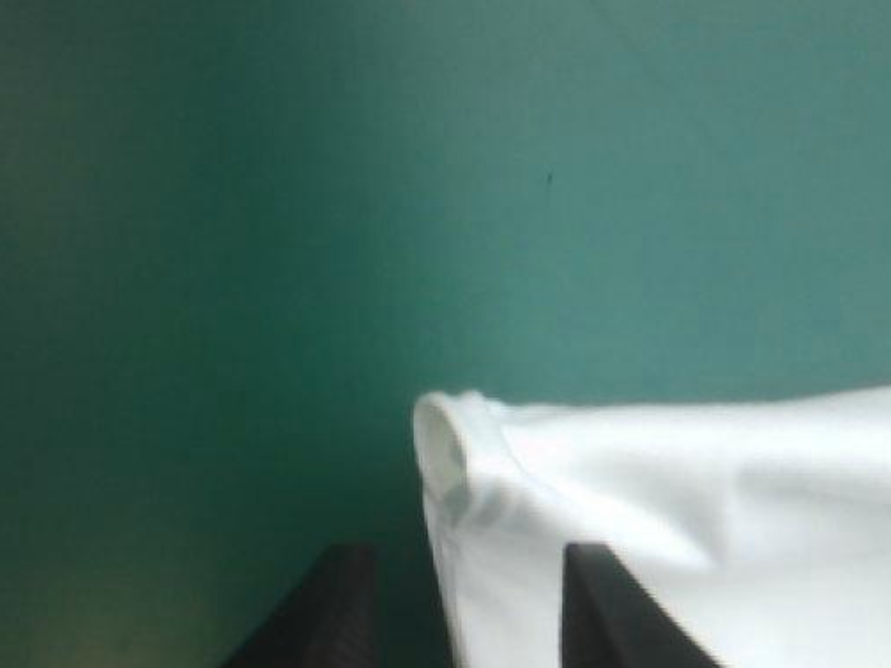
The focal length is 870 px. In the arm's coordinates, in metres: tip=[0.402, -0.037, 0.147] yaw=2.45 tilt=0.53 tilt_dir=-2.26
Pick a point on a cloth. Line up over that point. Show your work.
Cloth: at (838, 543)
Going straight down, the gripper lands at: (474, 572)
Gap right in the image: about 0.081 m
Gap up in the image: about 0.004 m
Image right, in the arm's axes = (cos(yaw), sin(yaw)) = (cos(2.45), sin(2.45)) = (-0.770, 0.638)
Image up, in the arm's axes = (-sin(yaw), cos(yaw)) = (-0.638, -0.770)
Move = gap right * image right + gap up * image up = 0.081 * (-0.770, 0.638) + 0.004 * (-0.638, -0.770) = (-0.065, 0.049) m
New position = tip + move = (0.402, -0.037) + (-0.065, 0.049) = (0.337, 0.012) m
Length of the move = sqrt((-0.065)^2 + 0.049^2) = 0.081 m
Lined up before the move (within 0.02 m)? 0.081 >= 0.02, so no
